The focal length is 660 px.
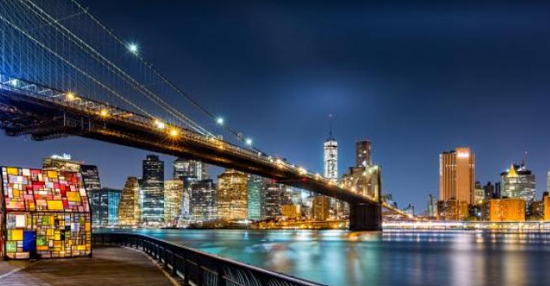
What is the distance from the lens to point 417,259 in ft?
150

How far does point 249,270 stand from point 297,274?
2450 centimetres

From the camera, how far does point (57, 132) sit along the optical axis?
46.2 m

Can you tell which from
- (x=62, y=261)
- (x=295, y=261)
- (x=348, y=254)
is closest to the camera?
(x=62, y=261)

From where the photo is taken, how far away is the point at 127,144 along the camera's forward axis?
56256 millimetres

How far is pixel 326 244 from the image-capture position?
65.8 meters

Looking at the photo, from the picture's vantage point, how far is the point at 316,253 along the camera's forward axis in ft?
167

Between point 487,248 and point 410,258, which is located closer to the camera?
point 410,258

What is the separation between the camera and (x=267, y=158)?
75.5 m

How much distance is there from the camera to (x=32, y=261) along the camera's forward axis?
1914 cm

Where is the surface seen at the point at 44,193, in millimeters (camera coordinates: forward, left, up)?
(19967, 6934, -1529)

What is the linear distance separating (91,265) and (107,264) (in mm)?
486

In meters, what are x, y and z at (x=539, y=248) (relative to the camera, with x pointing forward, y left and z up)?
(65.67, -26.60, -10.64)

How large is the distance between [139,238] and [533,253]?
39.1 m

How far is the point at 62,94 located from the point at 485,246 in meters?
46.7

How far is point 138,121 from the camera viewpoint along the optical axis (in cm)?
5232

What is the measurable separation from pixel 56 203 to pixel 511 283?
20972mm

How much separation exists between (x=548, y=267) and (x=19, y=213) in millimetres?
32755

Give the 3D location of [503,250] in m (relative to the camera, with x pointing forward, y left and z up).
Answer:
(60.56, -21.19, -9.96)

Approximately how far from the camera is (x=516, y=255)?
172ft

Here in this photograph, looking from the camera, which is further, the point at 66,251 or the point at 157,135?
the point at 157,135

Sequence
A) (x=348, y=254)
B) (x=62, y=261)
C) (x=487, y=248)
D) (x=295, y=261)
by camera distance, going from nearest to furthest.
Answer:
1. (x=62, y=261)
2. (x=295, y=261)
3. (x=348, y=254)
4. (x=487, y=248)

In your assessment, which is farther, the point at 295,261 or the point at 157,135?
the point at 157,135
